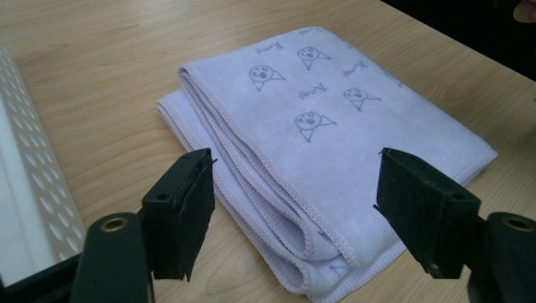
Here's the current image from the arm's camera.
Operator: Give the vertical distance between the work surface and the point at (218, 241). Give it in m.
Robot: 0.000 m
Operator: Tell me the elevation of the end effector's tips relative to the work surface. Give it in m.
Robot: 0.076 m
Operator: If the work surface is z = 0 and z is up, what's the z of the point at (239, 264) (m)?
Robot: 0.000 m
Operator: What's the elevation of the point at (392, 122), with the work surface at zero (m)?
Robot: 0.026 m
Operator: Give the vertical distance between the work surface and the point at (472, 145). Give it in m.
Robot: 0.026 m
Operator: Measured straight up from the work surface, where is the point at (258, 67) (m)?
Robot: 0.029 m
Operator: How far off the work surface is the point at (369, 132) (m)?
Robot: 0.026 m
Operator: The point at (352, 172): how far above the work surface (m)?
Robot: 0.024 m
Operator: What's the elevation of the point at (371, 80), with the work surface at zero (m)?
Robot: 0.025 m
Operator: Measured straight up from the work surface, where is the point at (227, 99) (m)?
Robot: 0.028 m
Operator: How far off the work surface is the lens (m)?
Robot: 0.171 m
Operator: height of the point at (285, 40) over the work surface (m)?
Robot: 0.030 m
